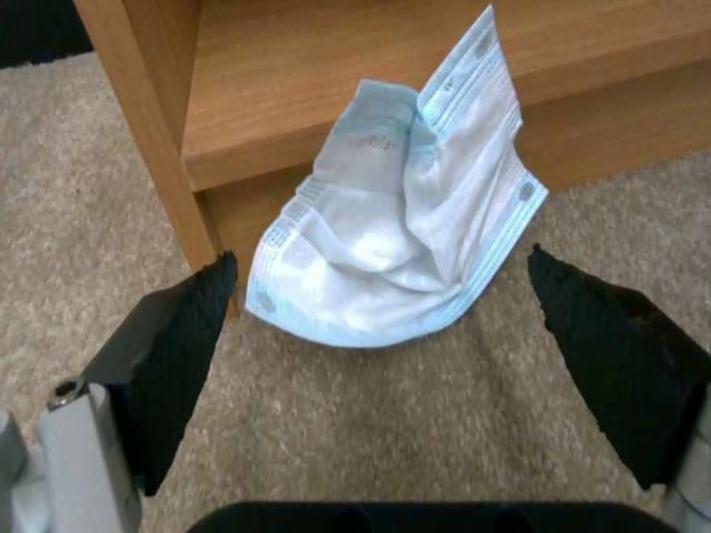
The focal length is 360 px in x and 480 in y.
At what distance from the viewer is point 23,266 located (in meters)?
0.22

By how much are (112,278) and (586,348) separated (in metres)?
0.23

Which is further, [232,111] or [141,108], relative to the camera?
[232,111]

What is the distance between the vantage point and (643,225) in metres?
0.20

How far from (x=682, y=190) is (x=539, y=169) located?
90 mm

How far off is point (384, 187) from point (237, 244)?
7.5 centimetres

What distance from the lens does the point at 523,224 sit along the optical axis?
0.608ft

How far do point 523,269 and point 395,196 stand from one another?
0.08 meters

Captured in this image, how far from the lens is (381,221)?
0.550ft

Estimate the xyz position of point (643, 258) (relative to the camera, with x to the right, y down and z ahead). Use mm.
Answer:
(154, -4, 191)

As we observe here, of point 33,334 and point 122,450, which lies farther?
point 33,334

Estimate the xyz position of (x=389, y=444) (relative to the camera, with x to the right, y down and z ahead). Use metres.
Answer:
(0.014, 0.055, 0.151)

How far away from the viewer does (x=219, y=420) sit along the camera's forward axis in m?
0.16

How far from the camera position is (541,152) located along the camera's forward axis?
0.20m

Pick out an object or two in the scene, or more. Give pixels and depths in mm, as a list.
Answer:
- pale-blue face mask (400, 244): 172 mm

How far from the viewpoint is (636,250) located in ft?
0.64

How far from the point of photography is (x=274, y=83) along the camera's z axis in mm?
167

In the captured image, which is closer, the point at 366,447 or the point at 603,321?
the point at 603,321
